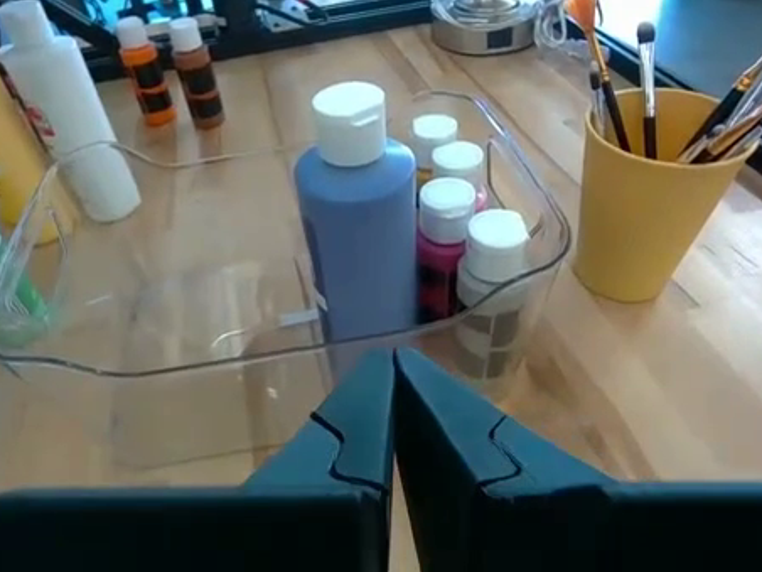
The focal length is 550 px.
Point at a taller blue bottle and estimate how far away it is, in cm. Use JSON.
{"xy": [354, 174], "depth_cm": 21.1}
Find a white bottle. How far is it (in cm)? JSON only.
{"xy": [496, 243], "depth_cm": 23.5}
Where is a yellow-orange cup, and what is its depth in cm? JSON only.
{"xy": [649, 199], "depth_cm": 27.5}
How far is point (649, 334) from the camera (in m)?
0.318
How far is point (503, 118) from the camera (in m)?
0.508
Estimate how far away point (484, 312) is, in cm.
23.8
